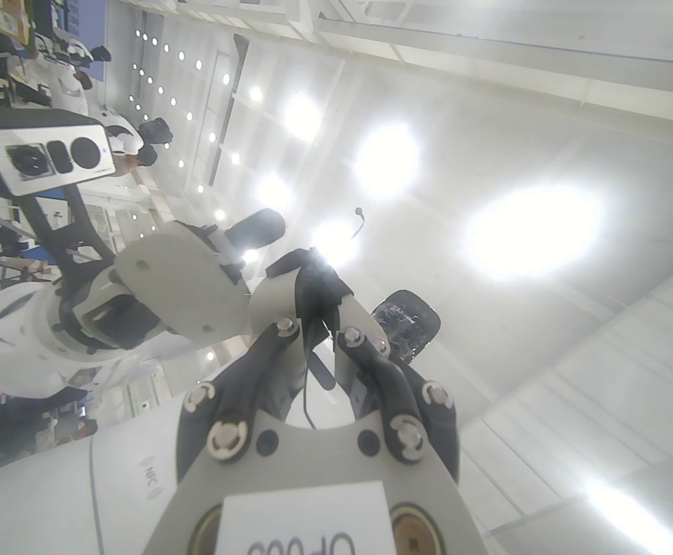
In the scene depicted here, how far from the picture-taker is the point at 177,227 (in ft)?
0.36

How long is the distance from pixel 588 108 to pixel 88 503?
5.18 meters

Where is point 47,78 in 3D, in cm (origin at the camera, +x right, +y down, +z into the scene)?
(-163.9, -116.9, 138.9)

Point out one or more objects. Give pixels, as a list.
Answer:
- tie (363, 225)

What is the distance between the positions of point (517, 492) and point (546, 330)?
8.198ft

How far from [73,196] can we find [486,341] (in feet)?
15.46

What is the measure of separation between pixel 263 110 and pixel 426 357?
5.85 metres

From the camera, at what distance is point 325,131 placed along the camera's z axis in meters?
4.48

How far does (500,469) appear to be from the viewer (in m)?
3.68

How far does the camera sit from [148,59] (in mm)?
5793

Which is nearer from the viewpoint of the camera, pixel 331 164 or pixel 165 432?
pixel 165 432

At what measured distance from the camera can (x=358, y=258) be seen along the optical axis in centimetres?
434.0

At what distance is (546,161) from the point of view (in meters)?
3.16

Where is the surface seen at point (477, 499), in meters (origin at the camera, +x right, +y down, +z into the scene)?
(2.335, 3.395, 3.567)

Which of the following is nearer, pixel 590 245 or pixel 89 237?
pixel 89 237

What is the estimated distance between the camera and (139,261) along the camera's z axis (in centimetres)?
11.1

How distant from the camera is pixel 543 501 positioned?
11.232 ft

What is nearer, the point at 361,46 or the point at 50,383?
the point at 50,383
